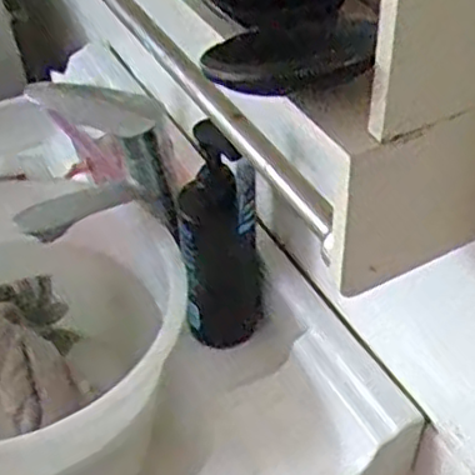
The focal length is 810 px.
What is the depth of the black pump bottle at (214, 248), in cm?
65.8
